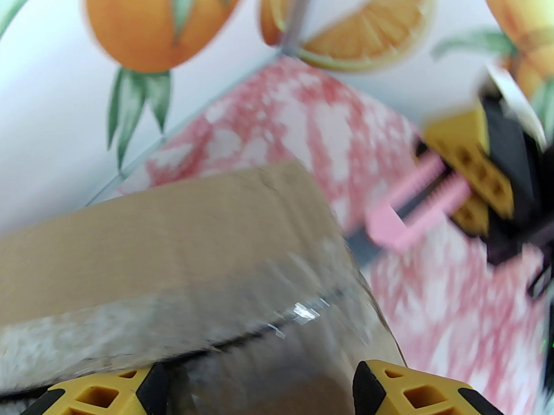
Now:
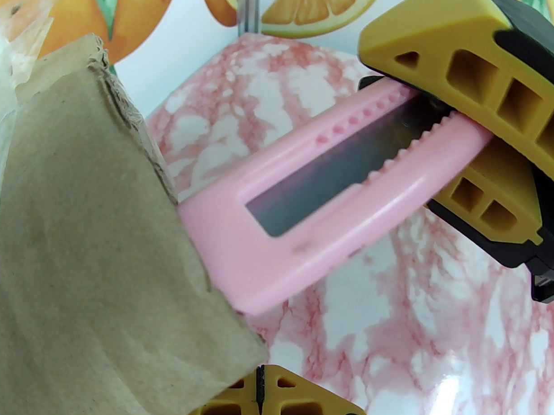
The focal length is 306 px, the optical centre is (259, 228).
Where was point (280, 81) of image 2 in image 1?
[307, 115]
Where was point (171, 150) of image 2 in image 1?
[207, 159]
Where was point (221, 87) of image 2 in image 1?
[256, 108]
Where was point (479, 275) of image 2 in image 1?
[437, 315]
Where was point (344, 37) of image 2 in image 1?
[371, 80]
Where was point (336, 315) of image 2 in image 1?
hidden
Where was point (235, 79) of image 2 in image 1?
[269, 103]
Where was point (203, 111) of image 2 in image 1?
[238, 128]
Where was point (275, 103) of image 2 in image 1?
[300, 135]
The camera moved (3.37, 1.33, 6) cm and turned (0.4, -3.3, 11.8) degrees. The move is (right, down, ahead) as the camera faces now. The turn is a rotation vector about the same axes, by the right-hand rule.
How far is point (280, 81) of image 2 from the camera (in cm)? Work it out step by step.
Match in image 1: (307, 115)
Lens distortion: too large to triangulate
Depth ≈ 37.2 cm
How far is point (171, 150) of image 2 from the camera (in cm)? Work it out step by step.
Match in image 1: (207, 159)
Lens distortion: too large to triangulate
Depth ≈ 29.6 cm
